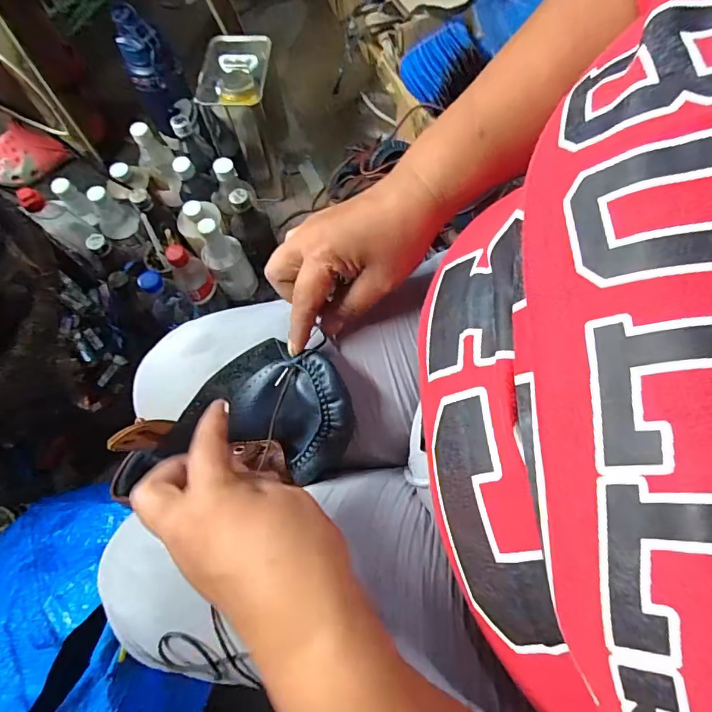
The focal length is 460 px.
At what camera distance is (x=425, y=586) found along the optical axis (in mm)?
277

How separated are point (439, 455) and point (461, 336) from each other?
0.06 m

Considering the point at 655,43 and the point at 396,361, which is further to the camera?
the point at 396,361

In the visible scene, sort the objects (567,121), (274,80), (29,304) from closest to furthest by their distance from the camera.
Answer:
(567,121) → (29,304) → (274,80)

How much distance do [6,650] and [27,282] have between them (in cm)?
38.2

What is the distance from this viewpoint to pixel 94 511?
0.50 metres

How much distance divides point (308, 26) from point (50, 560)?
1.16m

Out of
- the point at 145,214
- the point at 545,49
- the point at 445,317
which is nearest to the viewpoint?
the point at 445,317

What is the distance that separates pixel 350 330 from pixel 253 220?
0.48 m

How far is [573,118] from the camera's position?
17.0cm

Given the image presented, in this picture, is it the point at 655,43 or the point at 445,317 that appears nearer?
the point at 655,43

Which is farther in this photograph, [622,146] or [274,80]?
[274,80]

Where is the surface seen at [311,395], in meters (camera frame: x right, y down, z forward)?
(-0.032, 0.028, 0.321)

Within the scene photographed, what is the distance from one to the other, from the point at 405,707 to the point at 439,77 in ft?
2.51

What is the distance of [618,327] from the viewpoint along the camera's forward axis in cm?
13.9

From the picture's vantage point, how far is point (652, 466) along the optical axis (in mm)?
125

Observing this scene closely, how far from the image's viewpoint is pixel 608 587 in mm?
131

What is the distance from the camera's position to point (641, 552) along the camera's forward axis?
0.408 feet

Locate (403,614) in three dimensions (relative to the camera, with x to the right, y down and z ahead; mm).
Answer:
(27, 150, 265)

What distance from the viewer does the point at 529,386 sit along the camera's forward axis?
17.2 cm

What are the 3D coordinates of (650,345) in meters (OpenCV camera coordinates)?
(0.085, -0.003, 0.131)

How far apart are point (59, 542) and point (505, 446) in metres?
0.50

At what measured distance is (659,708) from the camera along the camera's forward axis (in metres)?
0.12
